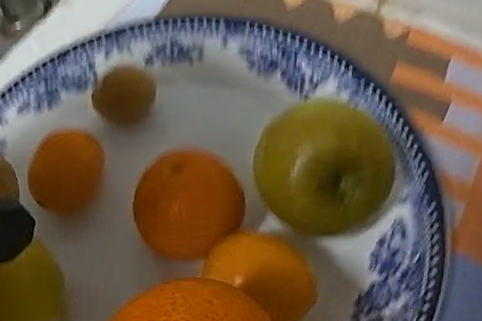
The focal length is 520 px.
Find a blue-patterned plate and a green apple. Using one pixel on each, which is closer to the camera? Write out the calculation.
Blue-patterned plate: at (225, 77), depth ≈ 23.2 cm
Green apple: at (324, 165), depth ≈ 16.0 cm
Compare the depths: 16.0 < 23.2
Answer: green apple
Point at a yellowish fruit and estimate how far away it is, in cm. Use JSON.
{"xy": [6, 308], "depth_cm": 16.0}
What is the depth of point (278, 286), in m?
0.159
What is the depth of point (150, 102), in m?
0.227
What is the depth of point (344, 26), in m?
0.239
